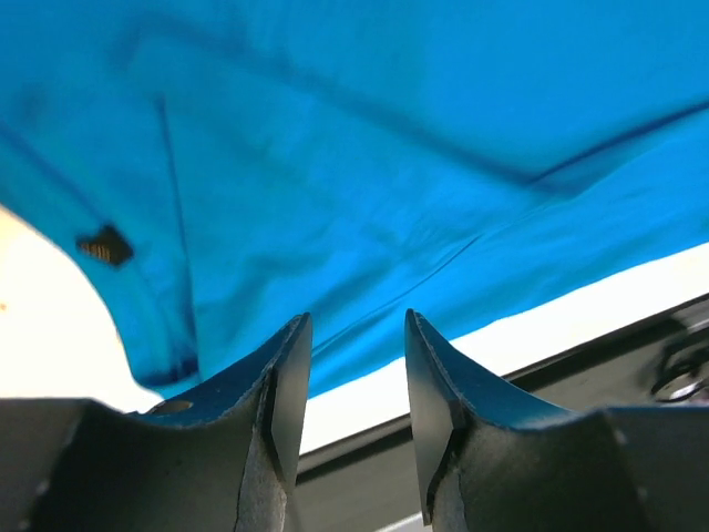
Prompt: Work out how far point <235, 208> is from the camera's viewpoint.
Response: It's roughly 0.195 m from the lens.

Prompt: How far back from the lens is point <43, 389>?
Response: 0.218 m from the camera.

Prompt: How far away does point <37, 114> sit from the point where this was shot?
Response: Its depth is about 0.152 m.

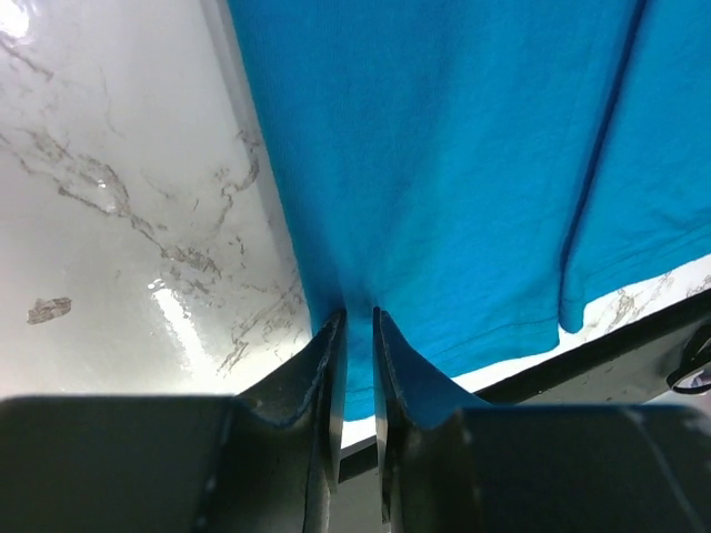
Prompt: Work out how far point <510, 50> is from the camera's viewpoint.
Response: It's roughly 0.113 m from the lens.

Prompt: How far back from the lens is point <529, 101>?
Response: 0.127 m from the camera.

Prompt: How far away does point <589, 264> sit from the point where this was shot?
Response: Its depth is about 0.194 m.

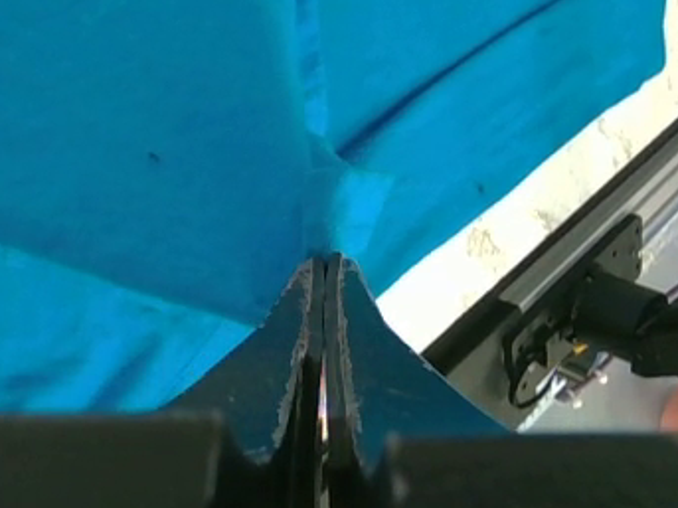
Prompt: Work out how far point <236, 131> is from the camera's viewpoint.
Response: It's roughly 0.309 m from the lens.

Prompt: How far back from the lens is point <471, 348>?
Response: 0.570 m from the camera.

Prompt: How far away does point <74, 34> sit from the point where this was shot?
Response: Its depth is about 0.262 m.

